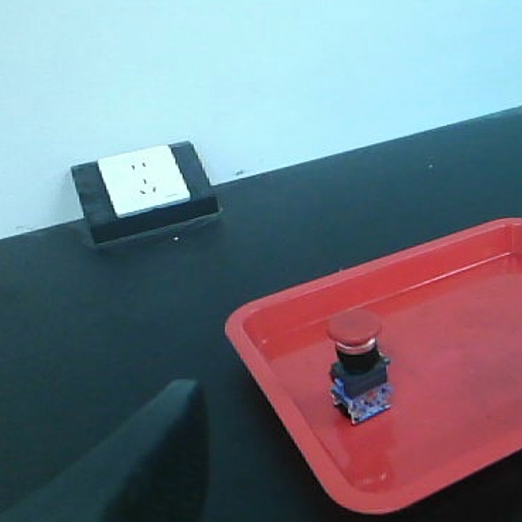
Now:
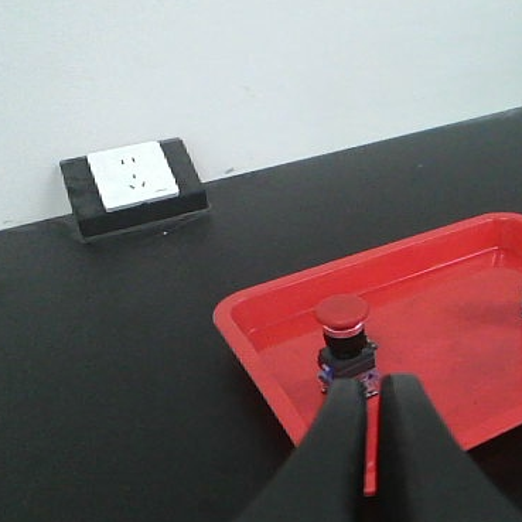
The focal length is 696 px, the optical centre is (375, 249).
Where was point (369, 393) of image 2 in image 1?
[382, 407]
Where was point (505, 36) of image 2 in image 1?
[516, 32]
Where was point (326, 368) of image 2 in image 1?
[338, 383]
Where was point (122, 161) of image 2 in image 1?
[132, 166]
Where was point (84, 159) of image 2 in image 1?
[95, 164]
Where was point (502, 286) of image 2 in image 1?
[515, 293]
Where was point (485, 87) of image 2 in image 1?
[496, 83]
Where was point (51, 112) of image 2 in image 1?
[61, 117]
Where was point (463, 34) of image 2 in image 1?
[473, 31]
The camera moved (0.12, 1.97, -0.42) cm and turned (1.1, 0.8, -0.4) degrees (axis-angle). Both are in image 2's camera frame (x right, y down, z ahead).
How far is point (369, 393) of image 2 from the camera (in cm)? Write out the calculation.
Match in image 1: (382, 407)
Lens distortion: small
Corrected for the turn = (382, 407) rotated by (-1.1, -0.8, 0.4) degrees = (371, 421)
Disparity in y = 421 − 393 = 28 px
Pixels from centre = 421 − 249 = 172 px
Depth = (focal length × move down − pixels from centre × move ahead) ÷ disparity = (696 × 1.97 − 172 × (-0.42)) ÷ 28 = (1371.12 − (-72.24)) ÷ 28 = 1443.36 ÷ 28 = 51.5 cm
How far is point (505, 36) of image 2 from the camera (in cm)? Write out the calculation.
Match in image 1: (516, 32)
Lens distortion: small
Corrected for the turn = (516, 32) rotated by (-1.1, -0.8, 0.4) degrees = (507, 48)
Disparity in y = 48 − 36 = 12 px
Pixels from centre = 48 − 249 = -201 px
Depth = (focal length × move down − pixels from centre × move ahead) ÷ disparity = (696 × 1.97 − (-201) × (-0.42)) ÷ 12 = (1371.12 − 84.42) ÷ 12 = 1286.7 ÷ 12 = 107.2 cm
